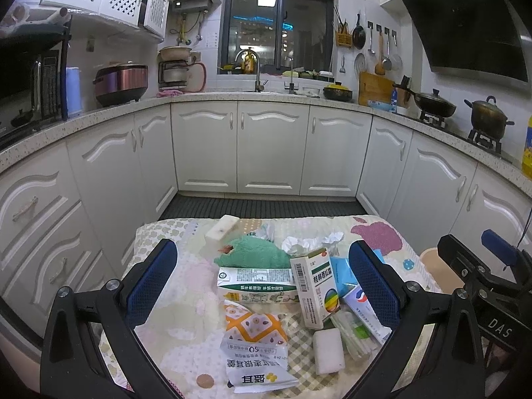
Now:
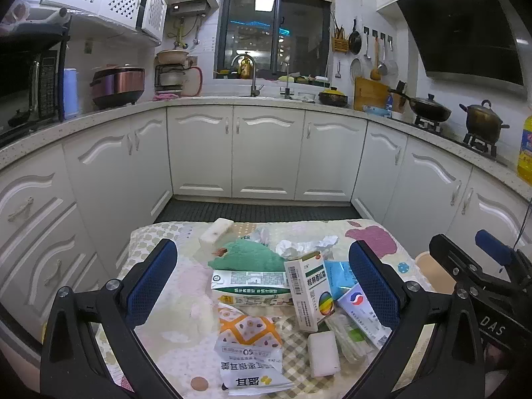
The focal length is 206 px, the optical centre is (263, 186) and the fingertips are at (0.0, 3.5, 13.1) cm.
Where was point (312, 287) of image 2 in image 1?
[318, 284]
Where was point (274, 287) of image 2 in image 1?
[280, 284]
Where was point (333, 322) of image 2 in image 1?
[339, 319]
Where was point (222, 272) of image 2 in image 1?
[228, 270]
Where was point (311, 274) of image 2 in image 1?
[317, 272]
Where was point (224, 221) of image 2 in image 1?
[230, 218]
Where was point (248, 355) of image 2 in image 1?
[254, 352]
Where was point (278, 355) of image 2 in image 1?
[284, 352]
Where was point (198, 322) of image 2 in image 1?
[204, 318]
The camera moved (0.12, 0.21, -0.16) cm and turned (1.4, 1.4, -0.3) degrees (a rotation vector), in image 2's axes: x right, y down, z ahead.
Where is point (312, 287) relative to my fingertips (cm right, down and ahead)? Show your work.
In image 1: (318, 284)
Lens distortion: too large to triangulate
Estimated depth ≈ 22.8 cm
Right of the camera ≈ 6.0 cm
Down from the camera ≈ 12.5 cm
From the fingertips = (right, down, depth) − fingertips = (6.0, 12.5, 22.8) − (0.0, 3.5, 13.1) = (6.0, 9.0, 9.7) cm
Between the fingers? no
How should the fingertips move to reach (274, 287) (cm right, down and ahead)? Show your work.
In image 1: (280, 284)
Lens distortion: small
Corrected for the turn = (280, 284) rotated by (-1.4, -1.4, 0.3) degrees = (275, 290)
Disparity in y = 290 − 287 = 3 px, too small to triangulate
Estimated depth ≈ 25.1 cm
Right of the camera ≈ 1.5 cm
Down from the camera ≈ 13.5 cm
From the fingertips = (right, down, depth) − fingertips = (1.5, 13.5, 25.1) − (0.0, 3.5, 13.1) = (1.5, 10.0, 12.0) cm
Between the fingers? no
